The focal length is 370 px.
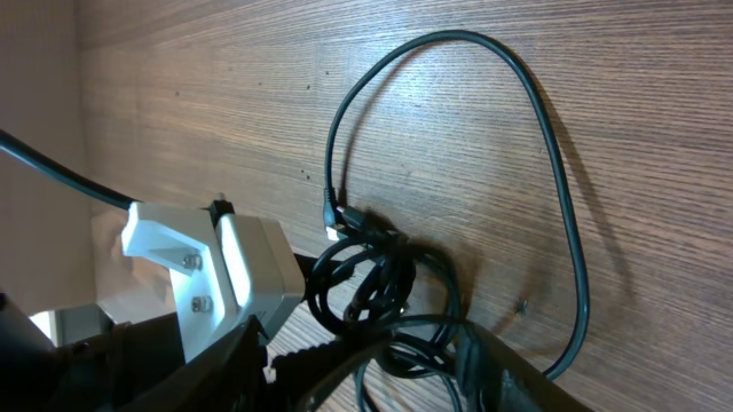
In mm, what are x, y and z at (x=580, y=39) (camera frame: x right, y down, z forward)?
(115, -87, 194)

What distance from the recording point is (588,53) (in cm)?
19.3

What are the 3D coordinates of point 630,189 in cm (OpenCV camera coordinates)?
(13.7, -0.8, 18.9)

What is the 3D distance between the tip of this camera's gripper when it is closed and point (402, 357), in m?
0.176

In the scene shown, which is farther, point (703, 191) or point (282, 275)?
point (703, 191)

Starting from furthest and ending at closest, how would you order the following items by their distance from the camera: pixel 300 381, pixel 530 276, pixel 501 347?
pixel 530 276, pixel 300 381, pixel 501 347

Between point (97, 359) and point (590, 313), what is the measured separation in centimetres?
24.9

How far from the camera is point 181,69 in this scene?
452mm

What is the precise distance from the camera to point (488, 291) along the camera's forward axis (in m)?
0.243

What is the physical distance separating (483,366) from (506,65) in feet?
0.626

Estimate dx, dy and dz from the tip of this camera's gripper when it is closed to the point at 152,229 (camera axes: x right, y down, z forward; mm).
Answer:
(-78, -26, 42)

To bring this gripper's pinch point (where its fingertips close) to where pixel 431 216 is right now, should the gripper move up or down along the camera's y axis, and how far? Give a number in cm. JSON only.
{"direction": "up", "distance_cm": 2.7}

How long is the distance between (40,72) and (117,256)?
349 mm

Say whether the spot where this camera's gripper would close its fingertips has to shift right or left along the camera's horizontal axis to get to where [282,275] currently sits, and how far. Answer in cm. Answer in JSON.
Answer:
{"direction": "left", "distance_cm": 2.9}

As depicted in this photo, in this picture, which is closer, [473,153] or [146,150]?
[473,153]

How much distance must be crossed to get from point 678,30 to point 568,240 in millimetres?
112

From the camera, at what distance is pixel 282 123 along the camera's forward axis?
34.8 cm

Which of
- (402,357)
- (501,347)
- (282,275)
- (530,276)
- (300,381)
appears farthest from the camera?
(402,357)

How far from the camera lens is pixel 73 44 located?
2.196 ft

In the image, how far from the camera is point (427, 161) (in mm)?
259

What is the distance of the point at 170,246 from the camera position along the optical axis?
0.143m

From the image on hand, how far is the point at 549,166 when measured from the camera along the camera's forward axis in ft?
0.693

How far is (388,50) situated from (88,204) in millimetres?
747

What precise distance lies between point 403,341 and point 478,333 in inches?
6.72

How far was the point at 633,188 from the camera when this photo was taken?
0.187 meters

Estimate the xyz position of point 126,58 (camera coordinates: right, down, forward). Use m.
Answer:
(-0.351, -0.218, 0.547)

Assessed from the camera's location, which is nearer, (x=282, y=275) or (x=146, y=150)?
(x=282, y=275)
